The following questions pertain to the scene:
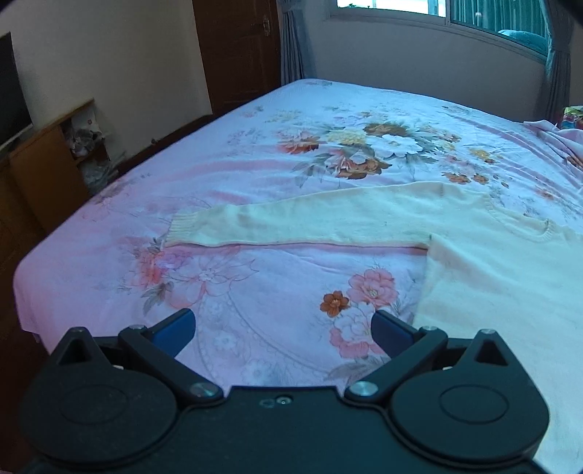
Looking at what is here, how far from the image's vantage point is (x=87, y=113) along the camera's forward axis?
133.9cm

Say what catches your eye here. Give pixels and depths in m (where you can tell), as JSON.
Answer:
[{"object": "floral bed sheet", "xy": [292, 157], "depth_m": 0.555}, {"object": "dark door", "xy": [237, 47], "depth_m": 1.846}, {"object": "ribbed cuff", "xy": [180, 228], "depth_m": 0.417}, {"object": "wooden cabinet", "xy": [47, 164]}, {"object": "cream knit sweater", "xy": [492, 263], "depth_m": 0.292}]

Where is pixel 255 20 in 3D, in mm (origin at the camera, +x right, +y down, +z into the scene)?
(-229, -1813, 1602)

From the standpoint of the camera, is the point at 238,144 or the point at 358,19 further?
the point at 358,19

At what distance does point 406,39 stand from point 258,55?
1.17 metres

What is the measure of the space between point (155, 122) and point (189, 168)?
6.447 feet

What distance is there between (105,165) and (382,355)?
2.08 meters

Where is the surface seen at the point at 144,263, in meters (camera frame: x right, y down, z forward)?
(-0.211, 0.024, 0.369)

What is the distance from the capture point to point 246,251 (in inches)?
14.55

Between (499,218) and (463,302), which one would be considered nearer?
(463,302)

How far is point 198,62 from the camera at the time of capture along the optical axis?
2100mm

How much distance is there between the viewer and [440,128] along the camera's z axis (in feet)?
2.16

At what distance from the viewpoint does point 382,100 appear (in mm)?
882

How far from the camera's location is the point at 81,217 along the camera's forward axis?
0.48 m

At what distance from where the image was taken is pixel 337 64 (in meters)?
1.64

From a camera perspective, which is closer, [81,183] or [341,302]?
[341,302]

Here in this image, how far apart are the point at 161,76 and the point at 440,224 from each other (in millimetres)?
2490

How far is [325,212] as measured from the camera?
1.362 feet
